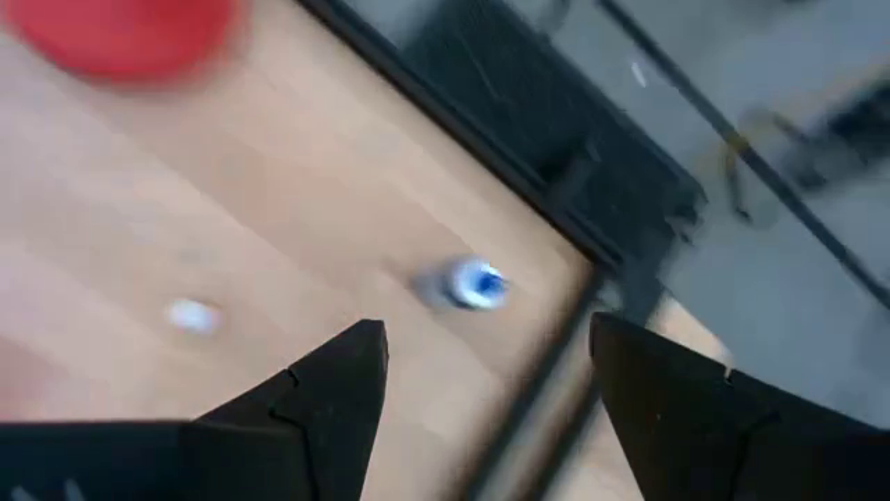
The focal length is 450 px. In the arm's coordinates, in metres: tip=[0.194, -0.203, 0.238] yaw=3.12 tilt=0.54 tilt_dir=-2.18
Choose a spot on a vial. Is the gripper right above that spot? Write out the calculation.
Vial: pixel (466, 283)
Going straight down, the gripper lands at: (357, 300)
Error right in the image ~ 0.067 m
Error up in the image ~ 0.013 m
Image right, in the arm's axes = (cos(yaw), sin(yaw)) = (cos(3.12), sin(3.12)) = (-1.000, 0.022)
Image up, in the arm's axes = (-sin(yaw), cos(yaw)) = (-0.022, -1.000)
Move = error right * image right + error up * image up = 0.067 * (-1.000, 0.022) + 0.013 * (-0.022, -1.000) = (-0.067, -0.012) m
Goal = tip + move = (0.194, -0.203) + (-0.067, -0.012) = (0.127, -0.215) m
Distance to move = sqrt((-0.067)**2 + (-0.012)**2) = 0.068 m
Lined up (within 0.02 m)? 0.068 >= 0.02, so no
